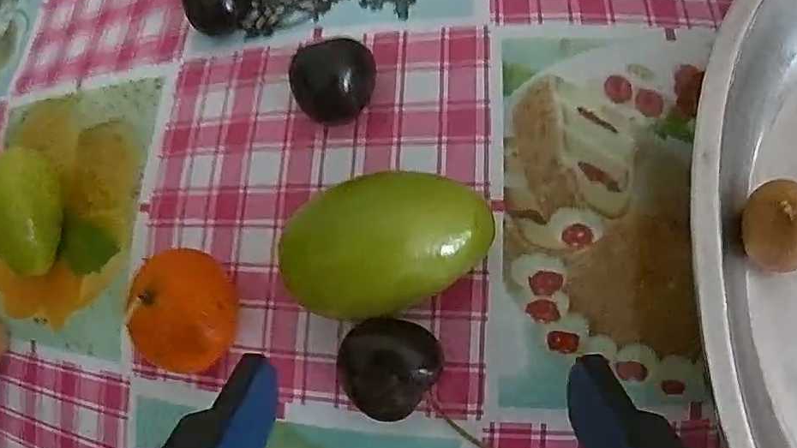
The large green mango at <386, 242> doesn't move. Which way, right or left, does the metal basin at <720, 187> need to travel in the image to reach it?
Left.
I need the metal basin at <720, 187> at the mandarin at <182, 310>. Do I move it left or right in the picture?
Left.
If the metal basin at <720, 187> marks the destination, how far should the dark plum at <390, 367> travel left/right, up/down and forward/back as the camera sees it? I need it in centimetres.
Right by 8.0 cm; up by 4.5 cm; back by 1.9 cm.
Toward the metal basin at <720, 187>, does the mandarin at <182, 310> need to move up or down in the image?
Up.
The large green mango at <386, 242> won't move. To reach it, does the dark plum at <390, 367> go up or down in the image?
Up.
